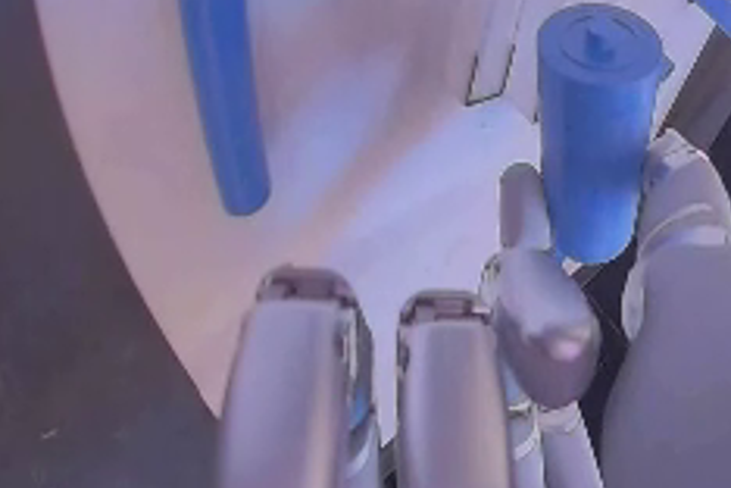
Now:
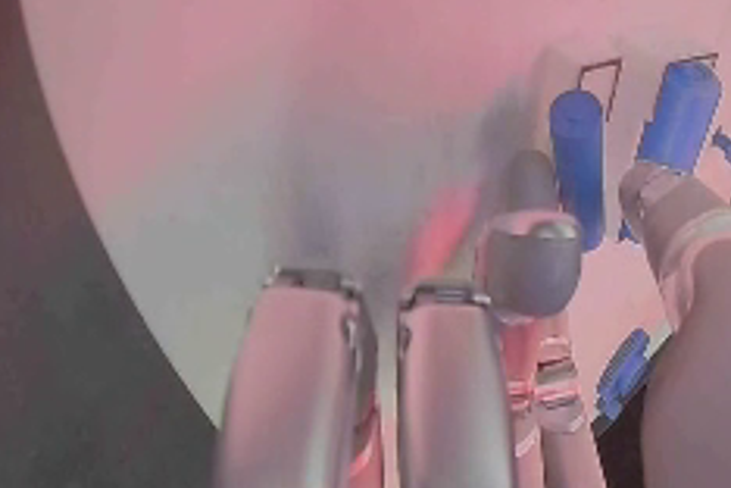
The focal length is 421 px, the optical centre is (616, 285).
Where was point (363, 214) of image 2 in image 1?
[293, 27]
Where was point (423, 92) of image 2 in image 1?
out of view
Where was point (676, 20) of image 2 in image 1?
out of view
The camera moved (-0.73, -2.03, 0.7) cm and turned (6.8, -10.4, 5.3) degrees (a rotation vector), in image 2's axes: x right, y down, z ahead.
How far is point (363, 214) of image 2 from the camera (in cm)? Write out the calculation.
Same point in image 1: (293, 27)
Lens distortion: too large to triangulate
Depth ≈ 9.2 cm
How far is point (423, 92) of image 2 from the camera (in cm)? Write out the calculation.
Same point in image 1: out of view, so can't triangulate
Depth ≈ 8.9 cm
